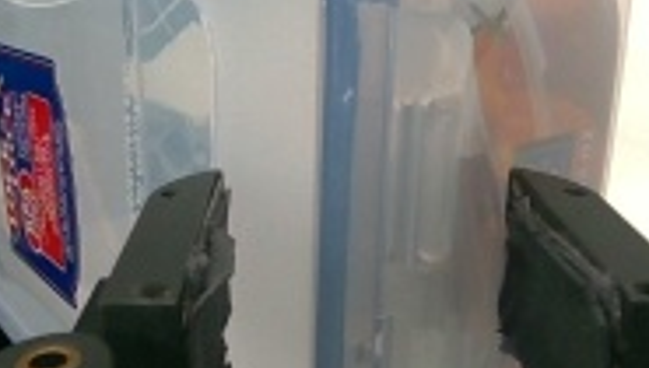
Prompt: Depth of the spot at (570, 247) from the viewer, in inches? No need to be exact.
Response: Depth: 3 in.

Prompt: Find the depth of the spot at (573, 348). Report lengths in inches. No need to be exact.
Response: Around 3 in.

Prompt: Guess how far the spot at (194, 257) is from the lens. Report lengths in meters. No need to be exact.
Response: 0.08 m or so.

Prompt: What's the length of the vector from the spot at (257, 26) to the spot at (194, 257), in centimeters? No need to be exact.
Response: 3 cm

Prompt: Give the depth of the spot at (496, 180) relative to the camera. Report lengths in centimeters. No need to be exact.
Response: 10 cm from the camera.

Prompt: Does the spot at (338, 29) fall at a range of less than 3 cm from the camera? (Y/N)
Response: N

